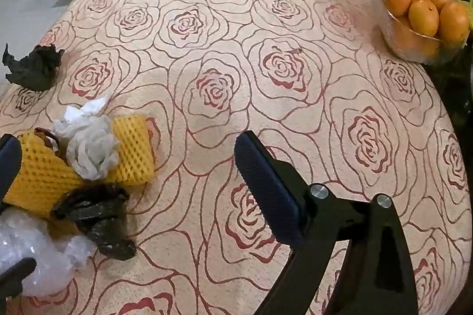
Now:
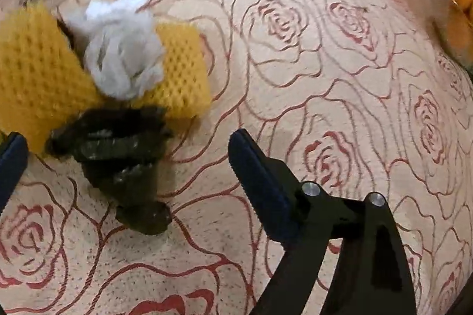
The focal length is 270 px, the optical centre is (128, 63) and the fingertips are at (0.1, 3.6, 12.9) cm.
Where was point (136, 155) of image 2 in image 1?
[102, 215]
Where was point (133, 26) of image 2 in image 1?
[94, 131]
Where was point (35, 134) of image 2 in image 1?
[42, 208]
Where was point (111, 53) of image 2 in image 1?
[81, 152]
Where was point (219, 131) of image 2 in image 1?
[165, 189]
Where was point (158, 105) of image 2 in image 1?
[118, 180]
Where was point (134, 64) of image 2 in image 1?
[97, 157]
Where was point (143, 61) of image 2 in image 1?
[103, 154]
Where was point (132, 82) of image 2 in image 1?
[98, 169]
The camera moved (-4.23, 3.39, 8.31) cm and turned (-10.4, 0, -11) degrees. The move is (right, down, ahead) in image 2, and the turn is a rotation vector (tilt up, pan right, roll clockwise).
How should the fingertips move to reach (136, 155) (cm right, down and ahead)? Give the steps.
Match in image 1: (102, 215)
Lens distortion: too large to triangulate
Depth ~ 12.0 cm
Right of the camera ~ 0.4 cm
Down from the camera ~ 4.3 cm
From the fingertips = (right, down, depth) - fingertips = (0.4, 4.3, 12.0) - (0.1, 3.6, 12.9) = (0.3, 0.7, -0.9) cm
Between the fingers? yes
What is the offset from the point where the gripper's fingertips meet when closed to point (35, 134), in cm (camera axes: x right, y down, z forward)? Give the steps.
Match in image 1: (42, 208)
Lens distortion: too large to triangulate
Depth ~ 13.4 cm
Right of the camera ~ -5.0 cm
Down from the camera ~ 3.8 cm
From the fingertips = (right, down, depth) - fingertips = (-5.0, 3.8, 13.4) - (0.1, 3.6, 12.9) = (-5.1, 0.2, 0.5) cm
Between the fingers? no
